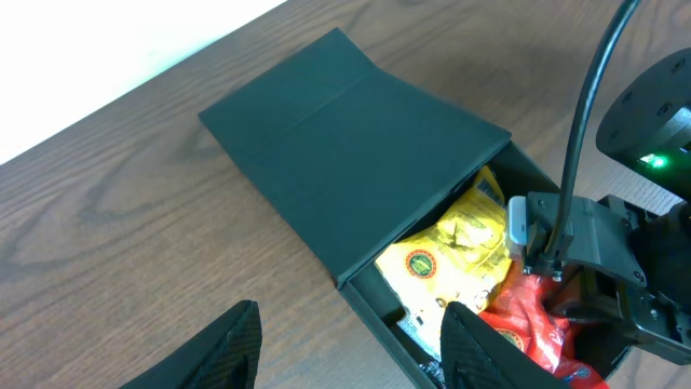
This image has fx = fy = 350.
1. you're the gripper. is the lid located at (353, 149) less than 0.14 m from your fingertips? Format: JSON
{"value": false}
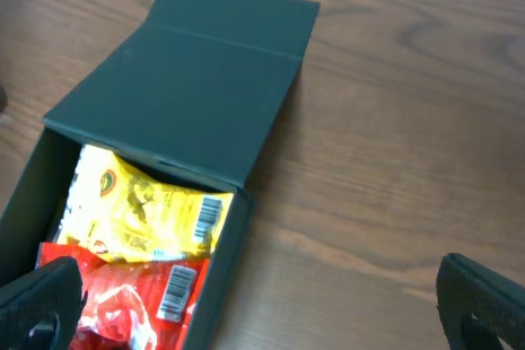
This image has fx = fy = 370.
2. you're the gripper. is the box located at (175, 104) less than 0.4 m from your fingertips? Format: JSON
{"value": true}
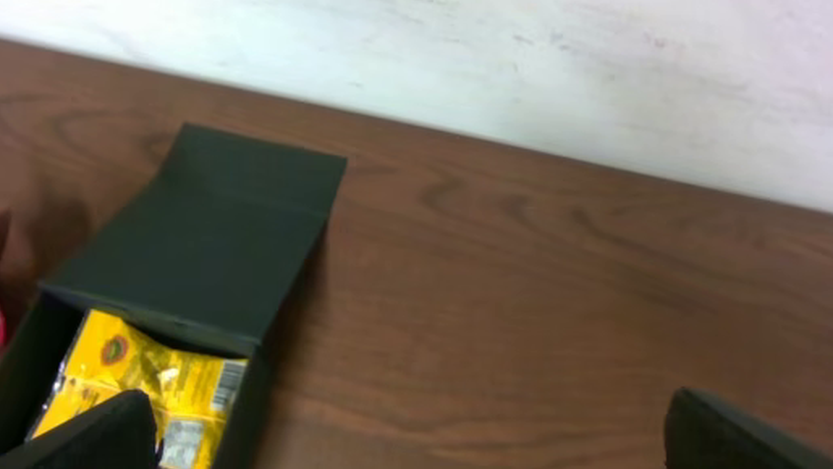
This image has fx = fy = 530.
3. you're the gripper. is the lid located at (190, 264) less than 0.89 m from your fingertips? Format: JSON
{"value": true}
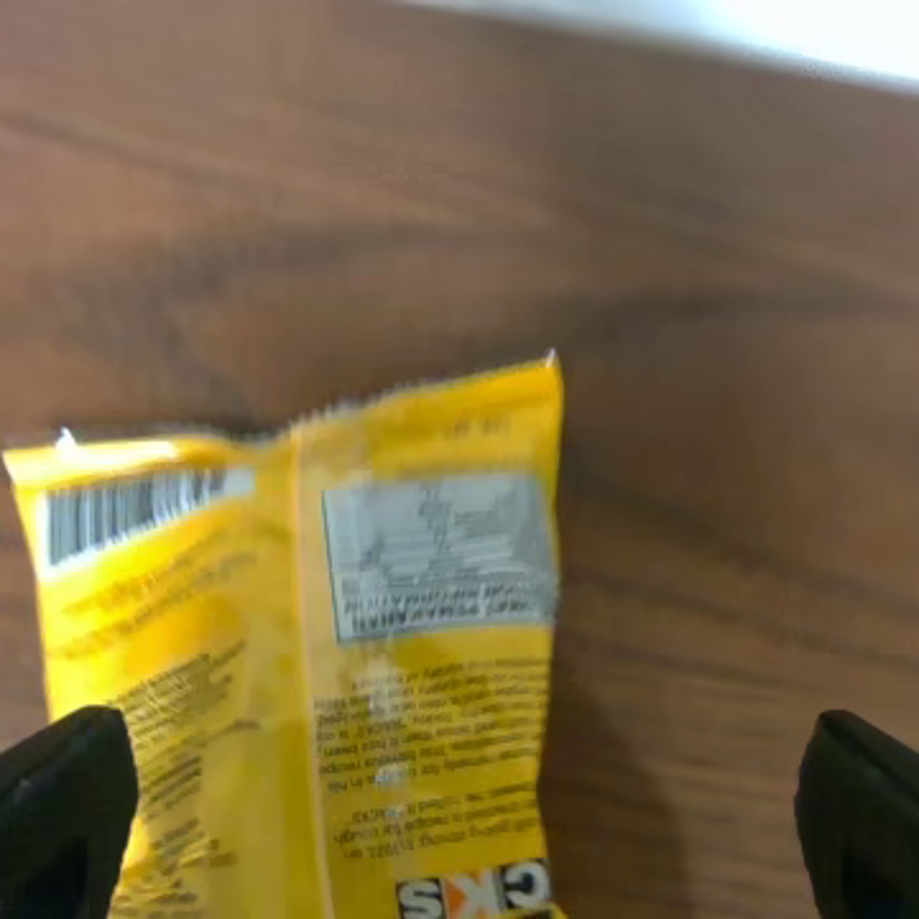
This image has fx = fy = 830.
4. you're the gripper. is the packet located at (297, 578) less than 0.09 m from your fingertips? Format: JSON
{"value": true}
